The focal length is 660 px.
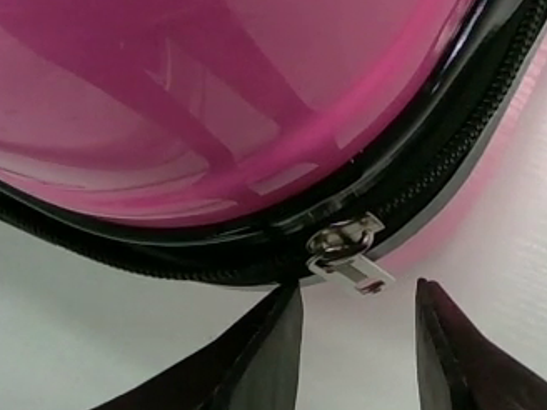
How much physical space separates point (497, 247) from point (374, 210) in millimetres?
124

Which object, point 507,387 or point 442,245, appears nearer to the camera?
point 507,387

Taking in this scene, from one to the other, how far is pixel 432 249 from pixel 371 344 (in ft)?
0.141

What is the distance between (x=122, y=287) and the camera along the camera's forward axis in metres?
0.289

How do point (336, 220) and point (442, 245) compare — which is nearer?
point (336, 220)

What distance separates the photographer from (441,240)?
9.61 inches

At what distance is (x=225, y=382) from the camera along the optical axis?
91 millimetres

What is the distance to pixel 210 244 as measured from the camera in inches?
5.20

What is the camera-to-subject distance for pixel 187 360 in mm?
102

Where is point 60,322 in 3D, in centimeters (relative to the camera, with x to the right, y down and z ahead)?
(-8.9, 5.0, 29.6)

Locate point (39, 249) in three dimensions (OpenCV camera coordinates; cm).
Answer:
(-10.0, 1.9, 30.5)

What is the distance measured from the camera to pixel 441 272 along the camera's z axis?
24.2 cm

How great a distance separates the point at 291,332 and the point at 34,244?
0.670 feet

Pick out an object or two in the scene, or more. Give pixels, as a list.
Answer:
- black zipper (519, 42)

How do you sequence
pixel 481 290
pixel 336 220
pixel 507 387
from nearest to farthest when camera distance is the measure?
pixel 507 387 < pixel 336 220 < pixel 481 290

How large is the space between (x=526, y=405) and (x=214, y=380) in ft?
0.137

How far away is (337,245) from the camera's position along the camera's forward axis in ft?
0.437

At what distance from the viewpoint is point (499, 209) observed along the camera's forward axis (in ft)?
0.781
